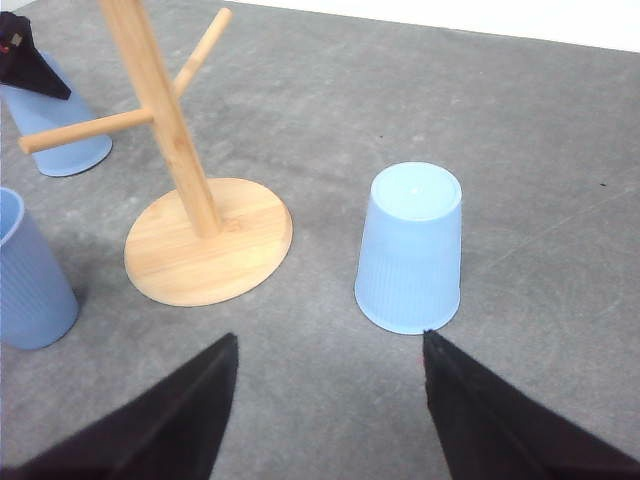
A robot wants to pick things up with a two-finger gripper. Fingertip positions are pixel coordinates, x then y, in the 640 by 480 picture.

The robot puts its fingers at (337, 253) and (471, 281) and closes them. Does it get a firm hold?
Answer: No

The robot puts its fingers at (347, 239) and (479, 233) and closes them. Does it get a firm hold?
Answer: Yes

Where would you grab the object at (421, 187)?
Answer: [[349, 227], [475, 238]]

